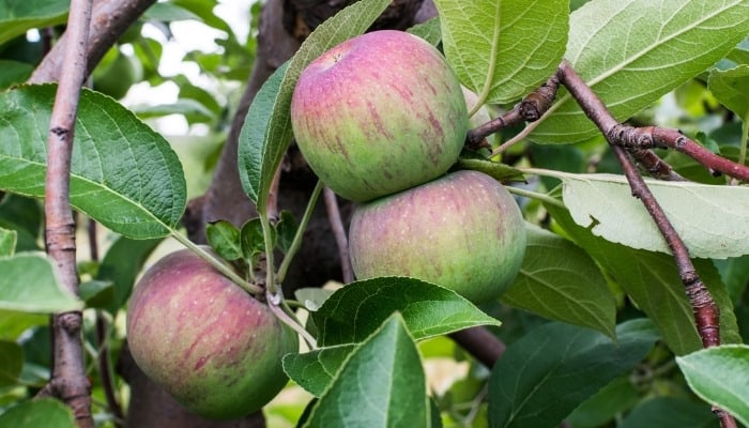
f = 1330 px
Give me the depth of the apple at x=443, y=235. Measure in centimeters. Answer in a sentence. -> Judging by eye, the apple at x=443, y=235 is 53.2cm from the camera.
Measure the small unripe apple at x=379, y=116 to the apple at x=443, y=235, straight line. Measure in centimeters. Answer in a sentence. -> In the real scene, the small unripe apple at x=379, y=116 and the apple at x=443, y=235 are separated by 5.4cm, point to point.
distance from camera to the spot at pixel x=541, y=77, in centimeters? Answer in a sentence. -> The distance between the lens and the spot at pixel x=541, y=77 is 55.9cm.
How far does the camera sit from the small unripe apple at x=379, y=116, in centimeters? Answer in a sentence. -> Looking through the camera, the small unripe apple at x=379, y=116 is about 52.9cm away.
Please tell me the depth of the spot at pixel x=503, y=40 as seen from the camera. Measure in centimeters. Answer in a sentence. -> Relative to the camera, the spot at pixel x=503, y=40 sits at a depth of 55.7cm.
